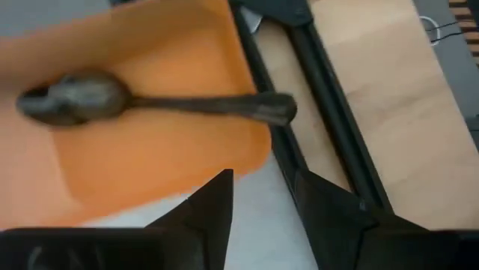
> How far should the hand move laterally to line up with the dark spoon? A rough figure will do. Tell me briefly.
90 mm left, more or less.
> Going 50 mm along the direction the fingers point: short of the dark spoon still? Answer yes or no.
Yes.
